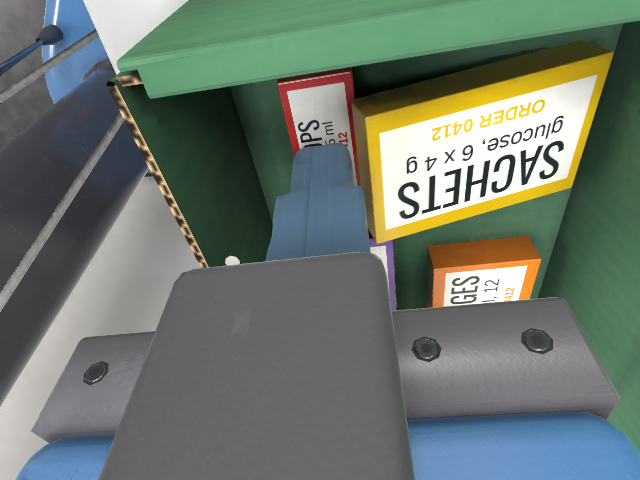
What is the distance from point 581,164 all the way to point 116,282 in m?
0.934

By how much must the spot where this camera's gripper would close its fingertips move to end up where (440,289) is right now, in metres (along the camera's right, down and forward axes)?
(0.061, 0.051, 0.056)

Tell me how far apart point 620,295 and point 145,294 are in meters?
0.864

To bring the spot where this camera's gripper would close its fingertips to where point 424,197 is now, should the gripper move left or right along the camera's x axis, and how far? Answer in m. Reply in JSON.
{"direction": "right", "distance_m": 0.038}

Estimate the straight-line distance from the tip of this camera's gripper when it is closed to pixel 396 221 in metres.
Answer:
0.033

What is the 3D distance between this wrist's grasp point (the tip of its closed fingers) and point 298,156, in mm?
18

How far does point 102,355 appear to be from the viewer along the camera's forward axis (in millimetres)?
78

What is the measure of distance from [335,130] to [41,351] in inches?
34.60

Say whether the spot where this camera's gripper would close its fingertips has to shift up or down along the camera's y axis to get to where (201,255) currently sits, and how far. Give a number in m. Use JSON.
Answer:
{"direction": "down", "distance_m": 0.030}

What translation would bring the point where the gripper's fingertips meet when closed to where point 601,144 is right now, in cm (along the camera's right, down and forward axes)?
(11.3, -1.4, 0.7)

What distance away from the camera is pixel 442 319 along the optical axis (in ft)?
0.234

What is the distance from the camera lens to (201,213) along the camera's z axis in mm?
130

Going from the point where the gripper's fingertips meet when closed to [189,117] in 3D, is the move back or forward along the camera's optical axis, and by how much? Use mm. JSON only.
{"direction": "back", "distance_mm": 31}

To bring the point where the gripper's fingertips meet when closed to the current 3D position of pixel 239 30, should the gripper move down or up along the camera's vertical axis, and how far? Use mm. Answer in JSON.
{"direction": "up", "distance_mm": 23}

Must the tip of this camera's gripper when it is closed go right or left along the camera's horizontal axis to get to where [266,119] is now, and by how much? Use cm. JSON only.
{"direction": "left", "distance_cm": 2.5}

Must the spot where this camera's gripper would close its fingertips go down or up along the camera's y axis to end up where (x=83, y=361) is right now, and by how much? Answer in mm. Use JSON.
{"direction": "down", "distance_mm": 49}

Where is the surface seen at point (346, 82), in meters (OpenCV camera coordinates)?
(0.009, -0.053, 0.136)

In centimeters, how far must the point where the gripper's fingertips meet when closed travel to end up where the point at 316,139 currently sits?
1.5

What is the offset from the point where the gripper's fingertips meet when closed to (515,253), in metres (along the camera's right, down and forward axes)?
(0.096, 0.032, 0.045)

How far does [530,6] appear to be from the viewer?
0.260 feet
